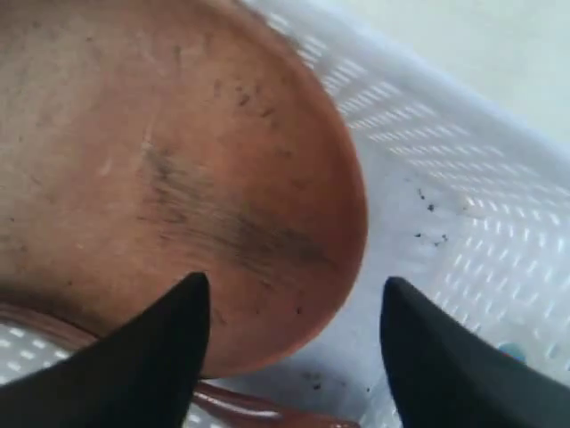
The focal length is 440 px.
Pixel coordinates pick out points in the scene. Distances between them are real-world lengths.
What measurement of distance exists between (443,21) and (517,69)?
3.7cm

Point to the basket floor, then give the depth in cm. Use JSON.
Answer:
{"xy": [463, 205], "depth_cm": 18.5}

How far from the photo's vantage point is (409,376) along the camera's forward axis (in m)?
0.097

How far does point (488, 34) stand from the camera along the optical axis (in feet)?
0.573

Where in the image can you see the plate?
[161,160]

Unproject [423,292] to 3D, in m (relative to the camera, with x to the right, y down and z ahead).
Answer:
(0.060, 0.041, 0.189)

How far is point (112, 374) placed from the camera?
2.67 inches

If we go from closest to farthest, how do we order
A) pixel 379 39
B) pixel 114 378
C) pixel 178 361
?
pixel 114 378 < pixel 178 361 < pixel 379 39

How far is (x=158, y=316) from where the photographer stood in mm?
90

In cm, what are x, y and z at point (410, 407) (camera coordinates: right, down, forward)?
(2.7, 4.6, 9.7)

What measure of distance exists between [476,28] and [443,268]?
0.098 meters

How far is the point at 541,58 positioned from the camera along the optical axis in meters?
0.179

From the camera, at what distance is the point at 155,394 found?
7.8 cm

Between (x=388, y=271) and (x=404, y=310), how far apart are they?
89mm

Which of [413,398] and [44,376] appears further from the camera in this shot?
[413,398]

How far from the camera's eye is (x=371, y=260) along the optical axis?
0.186 m

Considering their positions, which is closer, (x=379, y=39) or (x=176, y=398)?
(x=176, y=398)

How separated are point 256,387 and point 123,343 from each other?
0.127 metres

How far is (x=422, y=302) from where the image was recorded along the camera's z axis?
0.329 ft
